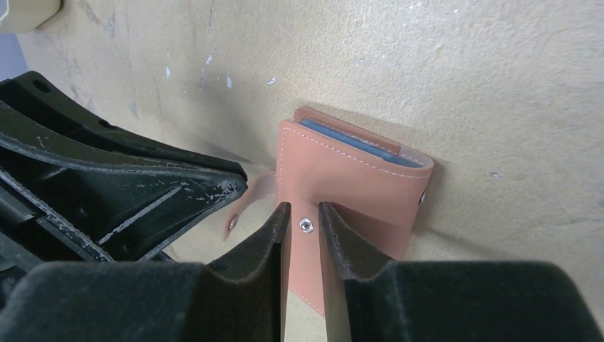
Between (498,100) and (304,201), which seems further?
(304,201)

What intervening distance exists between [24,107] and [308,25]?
13.8cm

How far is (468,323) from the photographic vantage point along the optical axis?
3.0 cm

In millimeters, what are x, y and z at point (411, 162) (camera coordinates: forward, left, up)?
(128, -43, 6)

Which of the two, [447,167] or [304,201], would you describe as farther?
[304,201]

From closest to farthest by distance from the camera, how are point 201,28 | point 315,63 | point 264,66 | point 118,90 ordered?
point 315,63
point 264,66
point 201,28
point 118,90

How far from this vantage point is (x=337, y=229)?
10.5 centimetres

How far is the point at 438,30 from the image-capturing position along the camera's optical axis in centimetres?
11.1

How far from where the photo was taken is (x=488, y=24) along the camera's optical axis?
10.1cm

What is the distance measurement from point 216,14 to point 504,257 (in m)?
0.19

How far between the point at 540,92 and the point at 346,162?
0.07 meters

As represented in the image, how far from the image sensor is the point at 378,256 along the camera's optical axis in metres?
0.08

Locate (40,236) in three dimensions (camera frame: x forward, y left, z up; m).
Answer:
(0.144, 0.126, -0.028)

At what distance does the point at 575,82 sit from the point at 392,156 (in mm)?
63

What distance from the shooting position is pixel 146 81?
25.7cm

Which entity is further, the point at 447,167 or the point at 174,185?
the point at 174,185

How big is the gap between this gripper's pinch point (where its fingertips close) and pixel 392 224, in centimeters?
4.2

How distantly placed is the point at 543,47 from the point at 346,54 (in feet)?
0.23

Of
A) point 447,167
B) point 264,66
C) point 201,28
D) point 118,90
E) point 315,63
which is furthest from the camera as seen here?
point 118,90

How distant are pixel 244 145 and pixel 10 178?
0.11m

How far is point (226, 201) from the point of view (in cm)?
17.8

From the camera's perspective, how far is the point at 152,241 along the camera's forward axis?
0.17 metres

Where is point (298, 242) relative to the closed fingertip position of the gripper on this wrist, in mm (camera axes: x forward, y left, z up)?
(25, 4, -22)

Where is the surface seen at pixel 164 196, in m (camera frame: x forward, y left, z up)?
(0.164, 0.076, -0.011)

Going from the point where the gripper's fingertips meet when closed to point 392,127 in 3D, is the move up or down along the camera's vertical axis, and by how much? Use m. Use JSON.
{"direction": "up", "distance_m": 0.036}

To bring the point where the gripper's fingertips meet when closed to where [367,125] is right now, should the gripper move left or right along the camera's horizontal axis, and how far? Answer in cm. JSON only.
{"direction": "right", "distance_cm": 2.9}

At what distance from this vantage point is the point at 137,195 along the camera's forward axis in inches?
6.28
